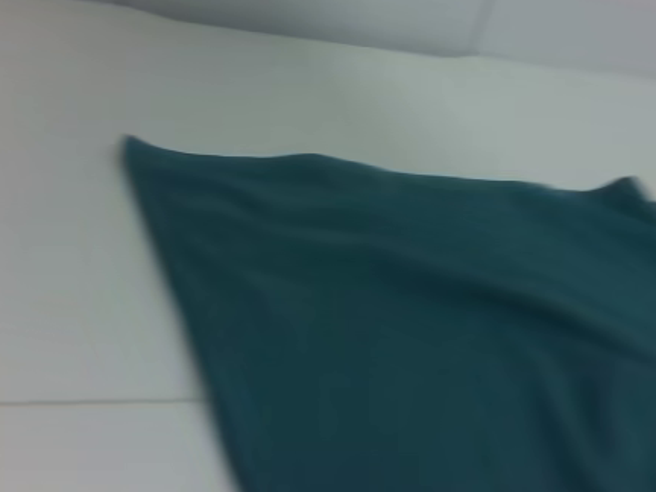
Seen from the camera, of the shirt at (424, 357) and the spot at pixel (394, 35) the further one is the spot at pixel (394, 35).
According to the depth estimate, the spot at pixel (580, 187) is 31 inches from the camera.
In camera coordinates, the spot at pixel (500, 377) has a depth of 19 inches.
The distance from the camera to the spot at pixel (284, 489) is 15 inches.
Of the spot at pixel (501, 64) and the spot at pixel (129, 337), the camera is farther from the spot at pixel (501, 64).
